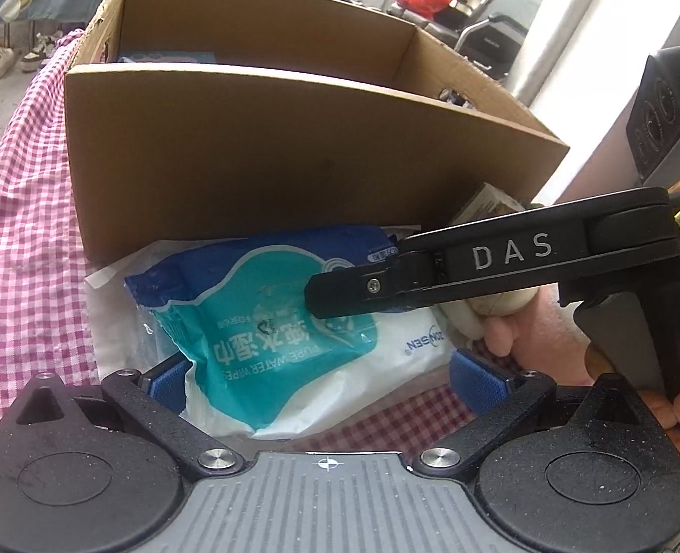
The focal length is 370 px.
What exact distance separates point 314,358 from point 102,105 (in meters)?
0.13

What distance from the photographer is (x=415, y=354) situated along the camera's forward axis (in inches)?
6.31

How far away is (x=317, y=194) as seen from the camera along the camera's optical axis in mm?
204

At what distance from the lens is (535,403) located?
80 millimetres

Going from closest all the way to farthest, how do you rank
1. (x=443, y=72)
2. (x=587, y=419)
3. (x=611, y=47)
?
(x=587, y=419), (x=443, y=72), (x=611, y=47)

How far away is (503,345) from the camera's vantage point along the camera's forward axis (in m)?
0.21

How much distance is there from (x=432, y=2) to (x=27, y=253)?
1.49 meters

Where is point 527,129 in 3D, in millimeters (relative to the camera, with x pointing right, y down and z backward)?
(138, -106, -235)

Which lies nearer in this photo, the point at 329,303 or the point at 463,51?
the point at 329,303

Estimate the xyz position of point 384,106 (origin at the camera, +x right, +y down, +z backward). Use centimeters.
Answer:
(2.2, -8.4, -17.2)

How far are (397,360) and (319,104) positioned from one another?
118 mm

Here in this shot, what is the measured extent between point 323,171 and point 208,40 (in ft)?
0.87

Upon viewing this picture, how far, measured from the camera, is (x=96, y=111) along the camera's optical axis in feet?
0.37

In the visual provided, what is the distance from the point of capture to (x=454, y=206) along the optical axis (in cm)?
26.7

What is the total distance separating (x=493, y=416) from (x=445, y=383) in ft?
0.47

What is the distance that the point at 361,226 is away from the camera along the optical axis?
19.7 centimetres

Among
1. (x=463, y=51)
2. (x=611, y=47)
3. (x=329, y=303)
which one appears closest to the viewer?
(x=329, y=303)

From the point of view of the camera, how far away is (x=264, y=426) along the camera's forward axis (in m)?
0.13

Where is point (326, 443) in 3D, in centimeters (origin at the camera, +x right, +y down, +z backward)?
(-0.6, 7.9, -16.6)

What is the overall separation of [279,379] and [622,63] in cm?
108.9

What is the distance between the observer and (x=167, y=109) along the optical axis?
0.13 m

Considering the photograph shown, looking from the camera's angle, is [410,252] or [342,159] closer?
[410,252]

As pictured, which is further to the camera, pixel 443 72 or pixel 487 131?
pixel 443 72
